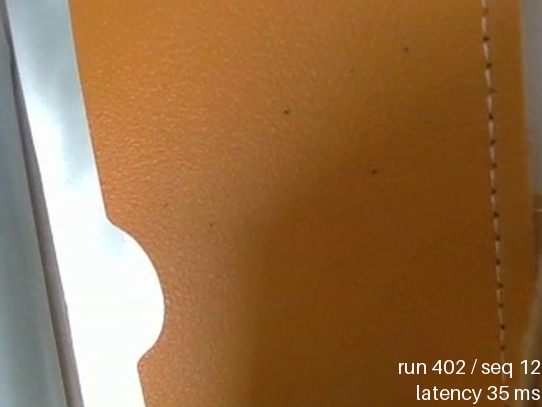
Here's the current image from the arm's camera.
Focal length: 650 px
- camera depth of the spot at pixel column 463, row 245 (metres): 0.078
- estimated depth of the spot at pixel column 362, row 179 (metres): 0.081
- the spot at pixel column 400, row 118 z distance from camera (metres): 0.078
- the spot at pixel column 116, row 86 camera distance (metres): 0.092
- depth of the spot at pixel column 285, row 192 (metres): 0.085
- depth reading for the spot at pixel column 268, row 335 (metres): 0.090
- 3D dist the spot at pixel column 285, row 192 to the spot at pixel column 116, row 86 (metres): 0.028
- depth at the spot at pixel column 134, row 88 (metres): 0.091
